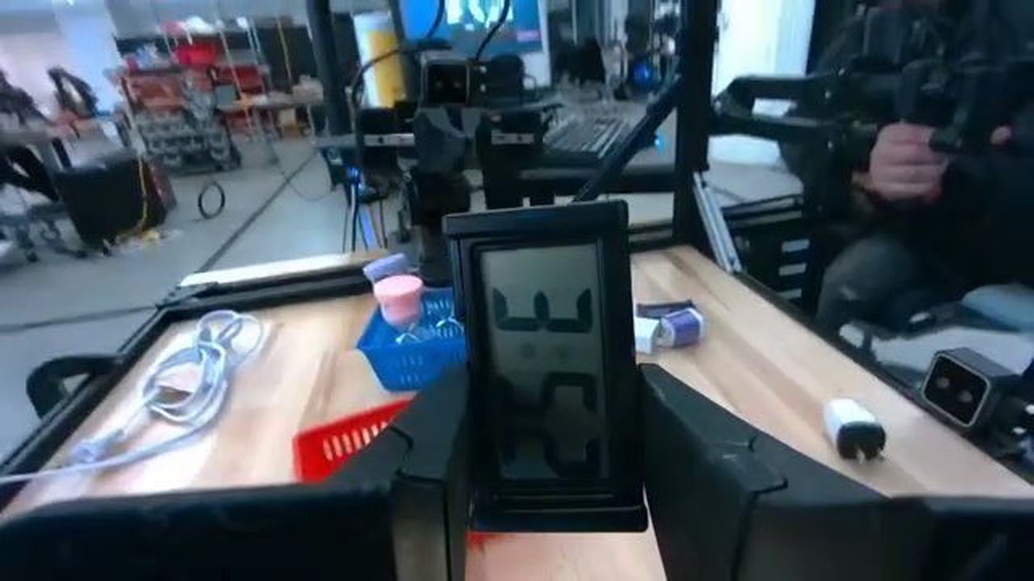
Q1. Give your best guess for how wide the black clock is.
A1. Approx. 0.03 metres.

Q2. real length of the black clock?
A2. Approx. 0.06 metres.

